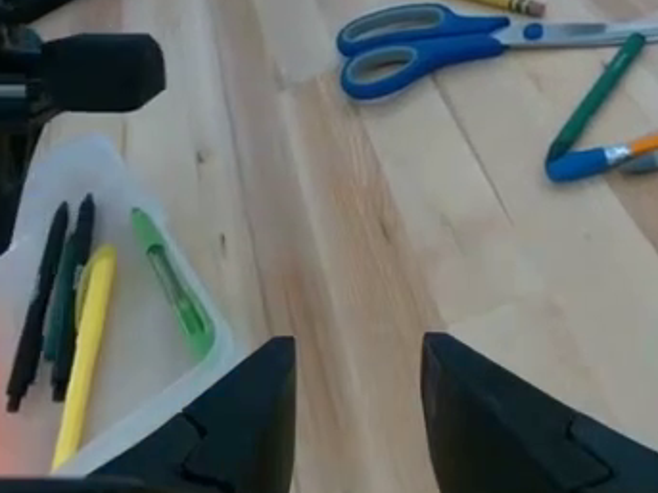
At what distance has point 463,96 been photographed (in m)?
0.339

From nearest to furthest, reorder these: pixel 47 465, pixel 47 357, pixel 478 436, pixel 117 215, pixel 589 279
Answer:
pixel 478 436, pixel 589 279, pixel 47 465, pixel 47 357, pixel 117 215

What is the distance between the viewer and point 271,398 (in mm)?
79

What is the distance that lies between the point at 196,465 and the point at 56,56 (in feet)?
0.753

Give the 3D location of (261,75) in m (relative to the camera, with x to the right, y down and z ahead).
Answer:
(-0.045, -0.115, 0.418)

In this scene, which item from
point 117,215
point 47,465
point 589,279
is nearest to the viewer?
point 589,279

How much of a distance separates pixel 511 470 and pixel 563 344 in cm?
18.3

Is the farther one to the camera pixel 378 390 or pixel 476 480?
pixel 378 390

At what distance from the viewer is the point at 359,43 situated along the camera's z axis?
1.244 ft

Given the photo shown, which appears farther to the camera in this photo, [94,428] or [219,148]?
[219,148]

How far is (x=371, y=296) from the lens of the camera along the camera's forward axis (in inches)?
11.14

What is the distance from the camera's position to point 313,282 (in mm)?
299

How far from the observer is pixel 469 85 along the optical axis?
0.342 meters

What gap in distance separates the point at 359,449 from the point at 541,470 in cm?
18.8

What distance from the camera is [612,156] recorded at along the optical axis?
27.3 centimetres

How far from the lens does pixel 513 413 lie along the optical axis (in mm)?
75

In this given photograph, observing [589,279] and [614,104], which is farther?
[614,104]

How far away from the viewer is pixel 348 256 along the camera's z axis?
30.2 cm

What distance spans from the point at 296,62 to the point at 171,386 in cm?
23.3

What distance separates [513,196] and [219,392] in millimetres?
234

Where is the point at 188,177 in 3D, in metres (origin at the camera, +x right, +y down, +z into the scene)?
(-0.086, -0.042, 0.381)

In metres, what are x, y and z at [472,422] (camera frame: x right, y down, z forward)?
(0.019, 0.023, 0.081)

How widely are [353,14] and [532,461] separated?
1.312 ft
